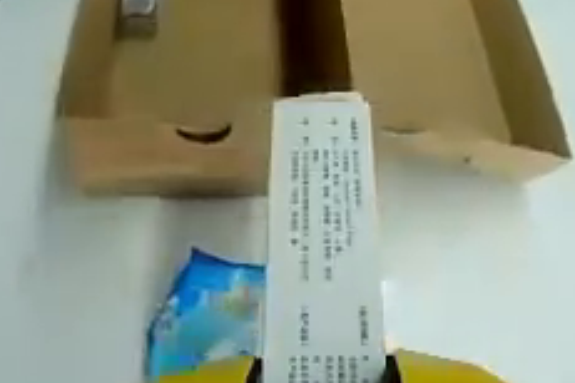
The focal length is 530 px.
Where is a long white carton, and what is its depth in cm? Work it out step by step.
Pixel: (322, 292)
Edge pixels: (265, 319), (382, 319)
Apparent size = 382 - 265 = 117 px
Real size ≈ 2.7 cm
Distance from the camera = focal length × real size / apparent size = 530 × 2.7 / 117 = 12.2 cm
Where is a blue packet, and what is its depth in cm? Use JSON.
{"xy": [210, 317], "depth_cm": 25.4}
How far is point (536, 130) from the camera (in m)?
0.342
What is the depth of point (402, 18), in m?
0.336
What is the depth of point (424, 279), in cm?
31.4
